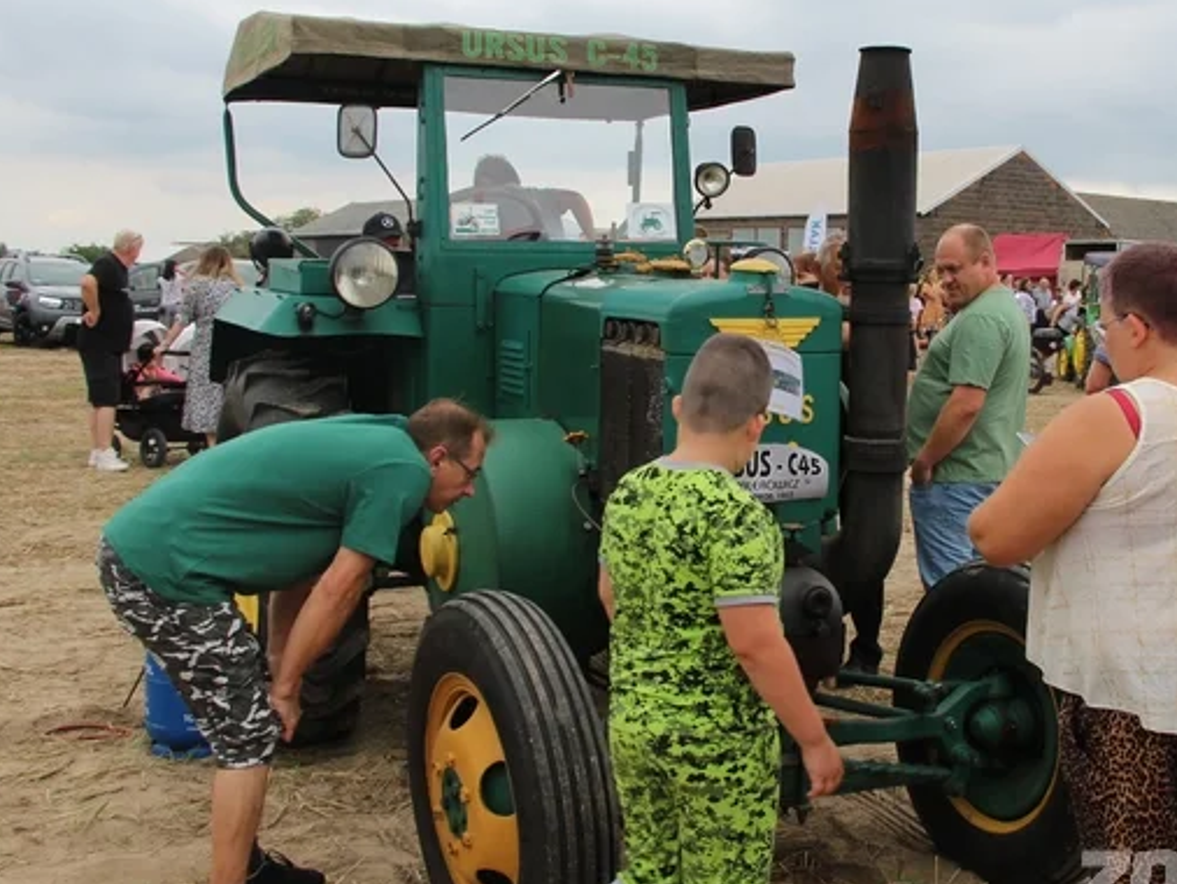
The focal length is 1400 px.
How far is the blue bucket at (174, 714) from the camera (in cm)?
461.3
